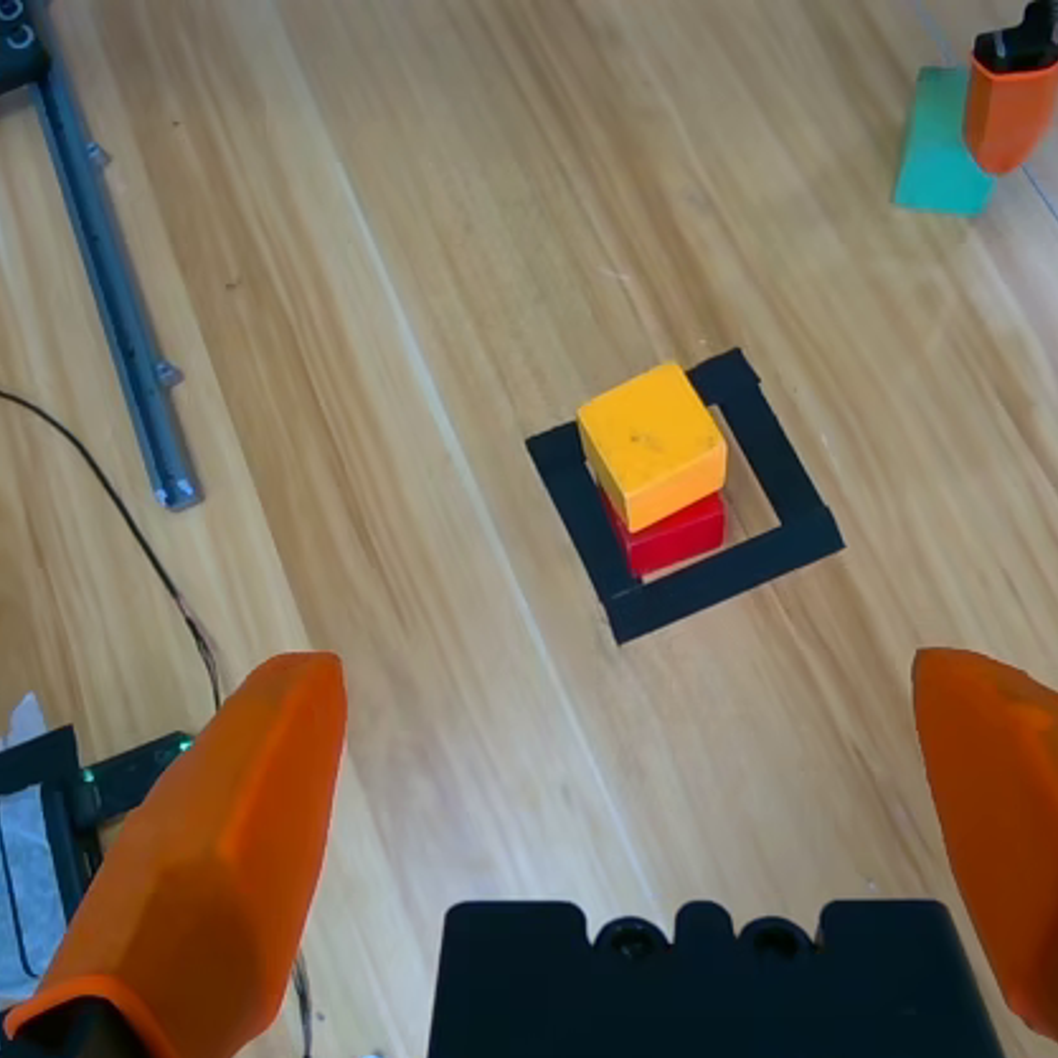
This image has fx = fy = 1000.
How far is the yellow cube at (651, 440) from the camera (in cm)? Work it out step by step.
Real size ≈ 4.8 cm
Edges: (624, 386), (684, 506)
Apparent size = √((684 − 624)² + (506 − 386)²) = 134 px
Depth = focal length × real size ÷ apparent size = 1000 × 4.8 ÷ 134 = 35.8 cm
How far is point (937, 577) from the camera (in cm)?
40.4
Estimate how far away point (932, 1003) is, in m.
0.074
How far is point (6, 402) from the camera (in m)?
0.469
